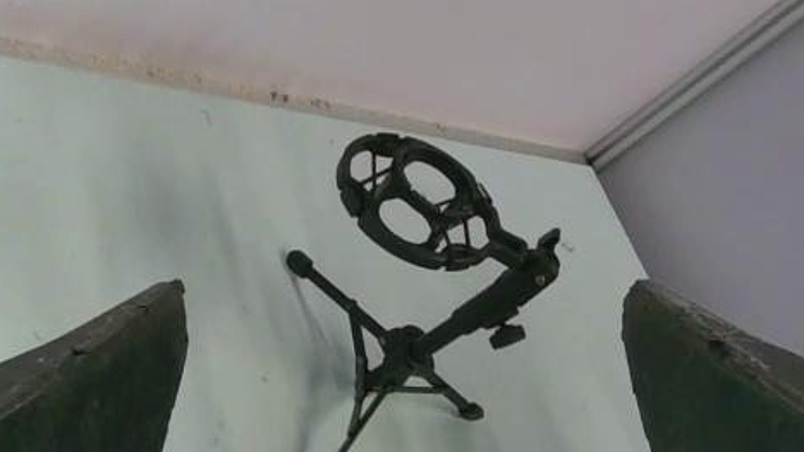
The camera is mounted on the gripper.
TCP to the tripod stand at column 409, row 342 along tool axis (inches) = 7
